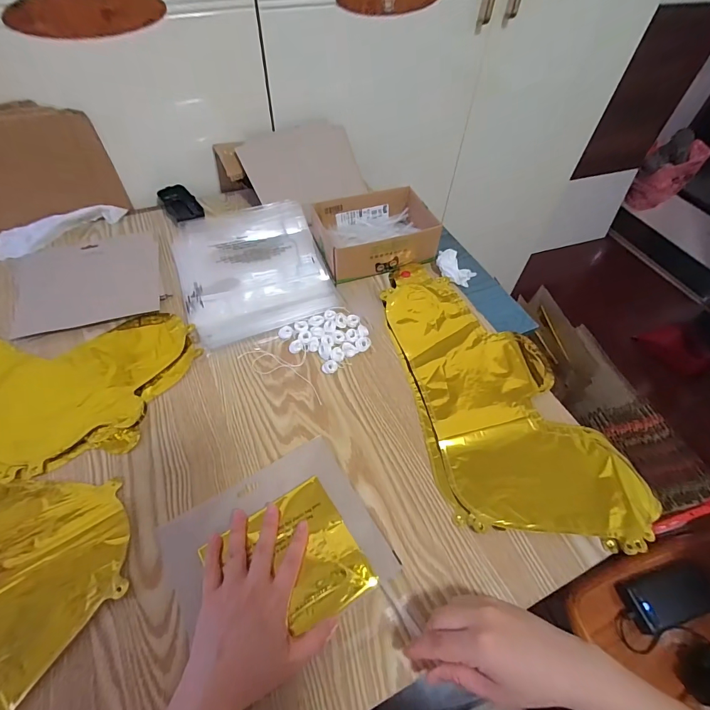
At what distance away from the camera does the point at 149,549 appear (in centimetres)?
37.2

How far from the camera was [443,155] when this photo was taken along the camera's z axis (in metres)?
0.912

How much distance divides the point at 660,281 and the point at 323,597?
2337 mm

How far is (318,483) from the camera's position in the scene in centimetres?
41.2

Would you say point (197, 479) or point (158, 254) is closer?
point (197, 479)

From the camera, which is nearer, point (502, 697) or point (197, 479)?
point (502, 697)

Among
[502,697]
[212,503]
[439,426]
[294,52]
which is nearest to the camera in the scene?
[502,697]

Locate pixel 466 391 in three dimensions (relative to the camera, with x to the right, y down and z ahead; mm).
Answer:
(147, 48, 490)

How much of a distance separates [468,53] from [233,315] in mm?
733

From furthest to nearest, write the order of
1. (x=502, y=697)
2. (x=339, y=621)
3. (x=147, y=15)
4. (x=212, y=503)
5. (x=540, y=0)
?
(x=540, y=0) → (x=147, y=15) → (x=212, y=503) → (x=339, y=621) → (x=502, y=697)

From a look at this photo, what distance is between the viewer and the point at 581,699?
0.275 metres

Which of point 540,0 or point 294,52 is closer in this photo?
point 294,52

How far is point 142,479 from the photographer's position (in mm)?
413

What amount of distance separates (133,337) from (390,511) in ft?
1.374

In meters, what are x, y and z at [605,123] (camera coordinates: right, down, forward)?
(1.317, -1.215, 1.964)

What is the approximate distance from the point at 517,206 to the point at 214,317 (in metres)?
1.313

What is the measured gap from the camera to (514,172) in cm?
137.8

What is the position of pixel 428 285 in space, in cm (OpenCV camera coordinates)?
(11.6, -11.0, 59.2)

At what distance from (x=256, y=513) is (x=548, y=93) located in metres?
1.460

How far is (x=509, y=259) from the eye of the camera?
154.9 centimetres

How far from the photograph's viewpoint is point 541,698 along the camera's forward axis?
272mm

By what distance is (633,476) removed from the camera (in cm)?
42.9

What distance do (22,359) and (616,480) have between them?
0.760 m
